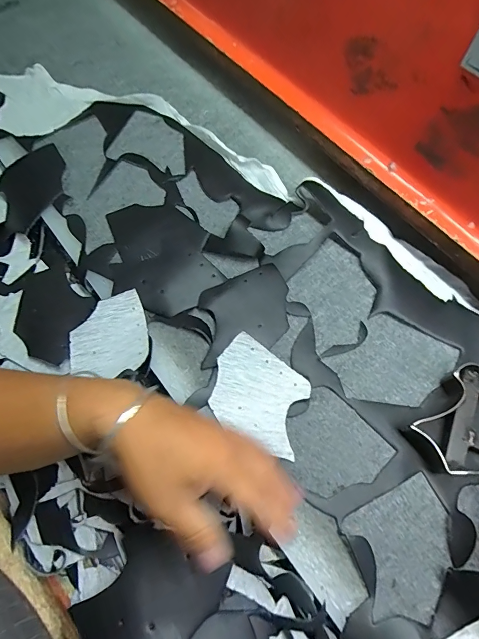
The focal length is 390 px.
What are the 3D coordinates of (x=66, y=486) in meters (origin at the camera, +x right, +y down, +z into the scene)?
(-0.165, 0.159, 0.368)

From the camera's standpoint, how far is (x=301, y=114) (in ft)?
1.531

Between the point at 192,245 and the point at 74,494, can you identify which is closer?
the point at 74,494

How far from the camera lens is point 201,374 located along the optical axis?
416 mm

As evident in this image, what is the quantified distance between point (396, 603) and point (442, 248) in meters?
0.346

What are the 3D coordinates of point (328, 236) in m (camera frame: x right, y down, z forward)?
(0.109, -0.100, 0.471)

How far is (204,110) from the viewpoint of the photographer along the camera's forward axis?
0.562 meters

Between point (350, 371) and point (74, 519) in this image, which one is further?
point (350, 371)

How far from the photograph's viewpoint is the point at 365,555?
1.152ft

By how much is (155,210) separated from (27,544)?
0.385 metres

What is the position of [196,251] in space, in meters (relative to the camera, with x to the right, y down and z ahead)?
(-0.052, -0.081, 0.464)

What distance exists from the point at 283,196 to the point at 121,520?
0.413m

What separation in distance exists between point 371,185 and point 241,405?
0.295 metres

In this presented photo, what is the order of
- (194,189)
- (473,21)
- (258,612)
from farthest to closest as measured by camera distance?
(194,189) > (258,612) > (473,21)

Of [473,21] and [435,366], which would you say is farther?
[435,366]

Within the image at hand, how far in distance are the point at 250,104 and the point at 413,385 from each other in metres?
0.451

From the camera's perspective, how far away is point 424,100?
36.5 centimetres

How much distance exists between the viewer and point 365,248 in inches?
18.43

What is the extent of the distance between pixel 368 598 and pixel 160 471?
0.236 m

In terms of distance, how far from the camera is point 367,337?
435 mm

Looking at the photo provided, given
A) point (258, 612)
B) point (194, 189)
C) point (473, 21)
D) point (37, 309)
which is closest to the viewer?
point (473, 21)

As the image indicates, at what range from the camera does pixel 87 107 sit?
555mm

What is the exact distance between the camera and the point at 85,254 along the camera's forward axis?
467 millimetres
